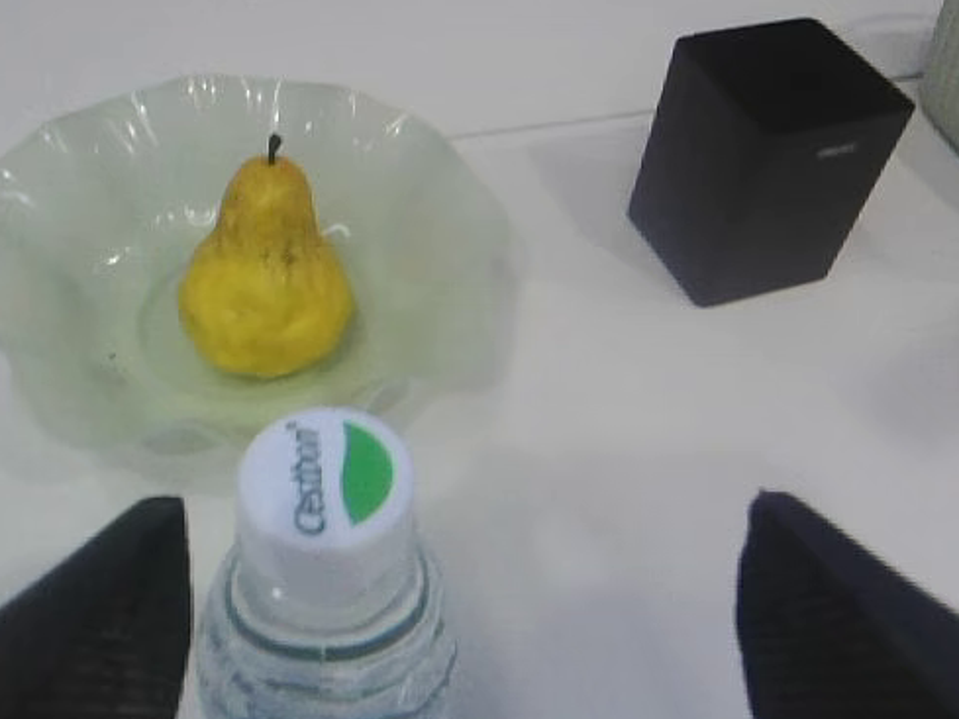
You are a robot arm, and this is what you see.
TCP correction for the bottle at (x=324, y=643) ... left: 2.6cm / down: 5.4cm
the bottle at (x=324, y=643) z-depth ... 18.5cm
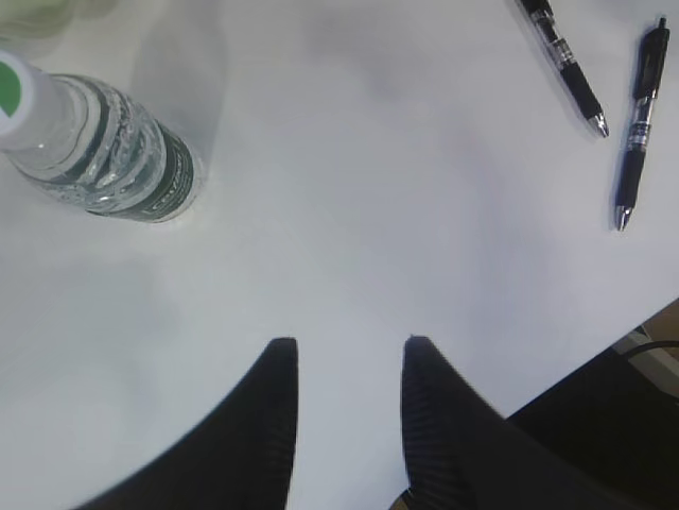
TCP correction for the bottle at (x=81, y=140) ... left: 11.0cm / up: 3.2cm
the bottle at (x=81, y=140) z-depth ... 21.8cm
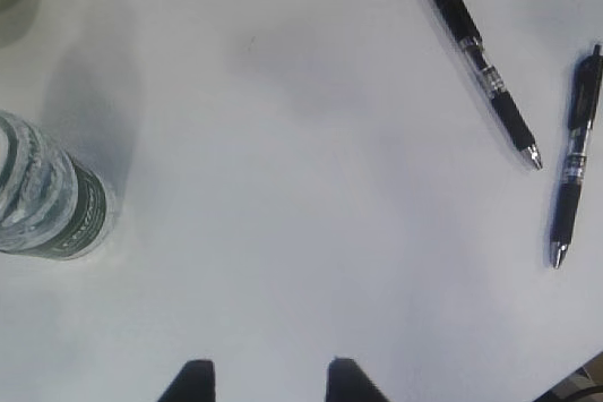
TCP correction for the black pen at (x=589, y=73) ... right: 20.9cm / up: 5.0cm
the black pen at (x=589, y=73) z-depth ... 36.3cm
